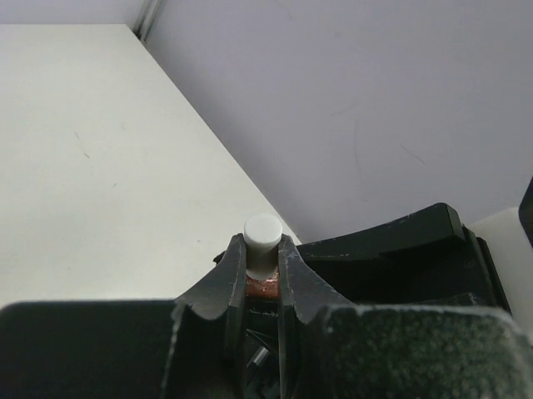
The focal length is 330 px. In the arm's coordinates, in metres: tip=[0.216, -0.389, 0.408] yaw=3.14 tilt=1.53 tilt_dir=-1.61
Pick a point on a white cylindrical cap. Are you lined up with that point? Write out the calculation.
White cylindrical cap: pixel (263, 229)
Spot straight below the gripper: (264, 242)
Gap right in the image ≈ -0.009 m
Gap up in the image ≈ -0.002 m
Image right, in the arm's axes = (cos(yaw), sin(yaw)) = (cos(3.14), sin(3.14)) = (-1.000, 0.002)
Image up, in the arm's axes = (-sin(yaw), cos(yaw)) = (-0.002, -1.000)
Move = gap right * image right + gap up * image up = -0.009 * (-1.000, 0.002) + (-0.002) * (-0.002, -1.000) = (0.009, 0.002) m
Goal = tip + move = (0.216, -0.389) + (0.009, 0.002) = (0.225, -0.387) m
Length of the move = sqrt(0.009^2 + 0.002^2) = 0.009 m
Lined up (within 0.02 m)? 0.009 < 0.02, so yes
